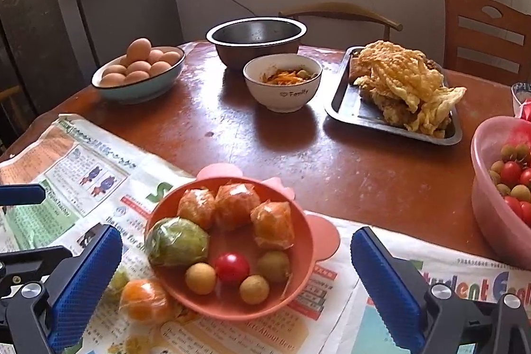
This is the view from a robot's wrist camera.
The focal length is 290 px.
Quick one: is the white bowl at column 280, row 98 under 0.049 m wide? Reply YES or NO.
Answer: NO.
Between the steel bowl at column 245, row 36 and the white bowl at column 280, row 98, which is nearer the lens?
Answer: white bowl
Based on this photo, what's the distance between the steel bowl at column 245, row 36 and the orange plate at column 316, row 238 (meters)? No need to be exact. Leave out the unit.
Answer: 0.48
